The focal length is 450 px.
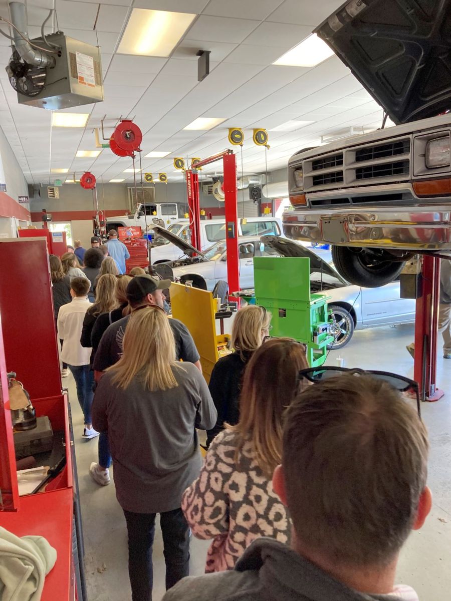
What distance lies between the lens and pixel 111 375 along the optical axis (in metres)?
2.17

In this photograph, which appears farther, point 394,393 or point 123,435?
point 123,435

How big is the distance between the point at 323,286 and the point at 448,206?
5196 mm

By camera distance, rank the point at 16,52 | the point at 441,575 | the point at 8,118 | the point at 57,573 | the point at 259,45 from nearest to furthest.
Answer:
1. the point at 57,573
2. the point at 441,575
3. the point at 16,52
4. the point at 259,45
5. the point at 8,118

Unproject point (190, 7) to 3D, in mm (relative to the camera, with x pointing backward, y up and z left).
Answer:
(-4641, 3045, 361)

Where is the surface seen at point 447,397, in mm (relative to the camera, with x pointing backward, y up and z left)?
(-4938, -1071, -2449)

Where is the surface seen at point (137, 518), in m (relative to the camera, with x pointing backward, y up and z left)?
(-2.18, -1.06, 0.43)

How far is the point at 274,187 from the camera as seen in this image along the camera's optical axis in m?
20.2

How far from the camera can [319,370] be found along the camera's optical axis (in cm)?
117

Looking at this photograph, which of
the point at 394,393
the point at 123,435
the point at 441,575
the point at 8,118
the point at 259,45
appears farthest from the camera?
the point at 8,118

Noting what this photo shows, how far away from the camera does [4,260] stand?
2.74 meters

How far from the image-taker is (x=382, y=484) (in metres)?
0.65

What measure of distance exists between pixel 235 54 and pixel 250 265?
17.1 feet

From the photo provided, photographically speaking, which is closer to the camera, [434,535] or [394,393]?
[394,393]

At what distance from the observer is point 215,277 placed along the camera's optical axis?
1032 cm

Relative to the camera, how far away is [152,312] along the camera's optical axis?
7.37 ft

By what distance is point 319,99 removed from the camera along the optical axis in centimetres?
901

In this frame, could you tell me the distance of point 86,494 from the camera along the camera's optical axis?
3.55m

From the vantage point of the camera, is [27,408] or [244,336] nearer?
[27,408]

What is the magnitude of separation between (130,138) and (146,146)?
598cm

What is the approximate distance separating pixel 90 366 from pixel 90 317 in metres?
0.45

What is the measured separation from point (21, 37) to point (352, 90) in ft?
20.9

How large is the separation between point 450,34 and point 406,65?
1.41 ft
